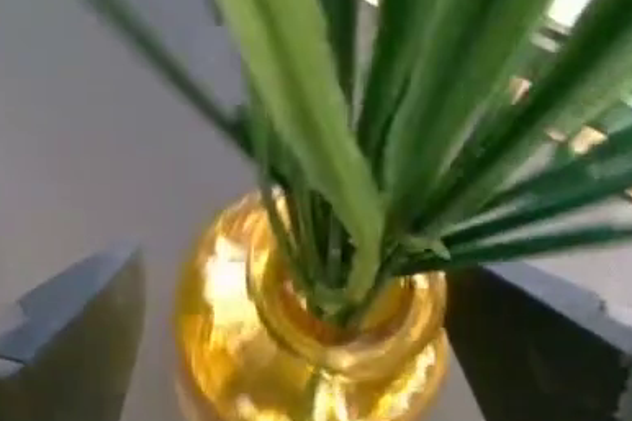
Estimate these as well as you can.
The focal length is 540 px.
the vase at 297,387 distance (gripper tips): 25 mm
